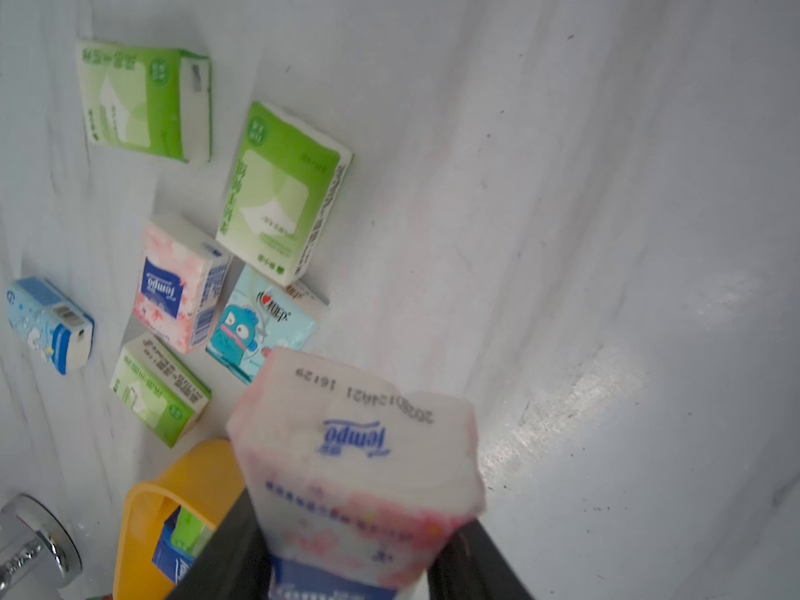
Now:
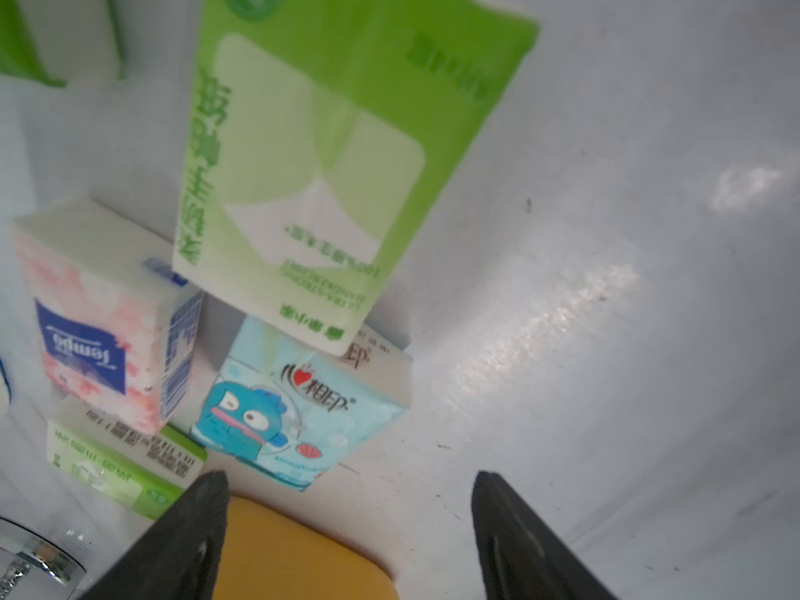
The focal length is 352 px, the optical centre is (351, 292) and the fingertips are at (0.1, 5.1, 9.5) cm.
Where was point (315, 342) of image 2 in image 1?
[272, 275]
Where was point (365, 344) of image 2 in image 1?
[301, 291]
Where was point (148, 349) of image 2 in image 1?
[195, 286]
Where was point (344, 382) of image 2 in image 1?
[286, 302]
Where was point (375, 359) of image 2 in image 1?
[306, 298]
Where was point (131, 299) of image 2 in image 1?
[193, 256]
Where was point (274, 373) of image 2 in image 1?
[253, 297]
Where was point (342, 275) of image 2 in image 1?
[282, 239]
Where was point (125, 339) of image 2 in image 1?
[185, 280]
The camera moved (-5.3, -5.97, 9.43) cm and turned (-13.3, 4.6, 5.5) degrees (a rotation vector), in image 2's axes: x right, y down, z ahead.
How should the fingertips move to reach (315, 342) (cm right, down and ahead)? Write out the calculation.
Match in image 1: (272, 275)
Lens distortion: small
Corrected for the turn = (272, 275) rotated by (13.3, -4.6, -5.5) degrees = (233, 199)
Disparity in y = 199 − 342 = -143 px
Pixels from centre = 199 − 292 = -93 px
Depth = (focal length × move down − pixels from centre × move ahead) / disparity = (352 × (-5.97) − (-93) × 9.43) / (-143) = (-2101.44 − (-876.99)) / (-143) = -1224.45 / (-143) = 8.6 cm
Right of the camera = (x − centre x) × depth / focal length = (315 − 351) × 8.6 / 352 = -0.9 cm
Down from the camera = (y − centre y) × depth / focal length = (342 − 292) × 8.6 / 352 = 1.2 cm
From the fingertips = (right, down, depth) − fingertips = (-0.9, 1.2, 8.6) − (0.1, 5.1, 9.5) = (-1.0, -3.9, -0.9) cm
Between the fingers? no
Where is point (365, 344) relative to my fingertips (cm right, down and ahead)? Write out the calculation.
Match in image 1: (301, 291)
Lens distortion: small
Corrected for the turn = (301, 291) rotated by (13.3, -4.6, -5.5) degrees = (266, 214)
Disparity in y = 214 − 344 = -130 px
Pixels from centre = 214 − 292 = -78 px
Depth = (focal length × move down − pixels from centre × move ahead) / disparity = (352 × (-5.97) − (-78) × 9.43) / (-130) = (-2101.44 − (-735.54)) / (-130) = -1365.9 / (-130) = 10.5 cm
Right of the camera ≈ 0.4 cm
Down from the camera ≈ 1.4 cm
From the fingertips = (right, down, depth) − fingertips = (0.4, 1.4, 10.5) − (0.1, 5.1, 9.5) = (0.3, -3.7, 1.0) cm
Between the fingers? no
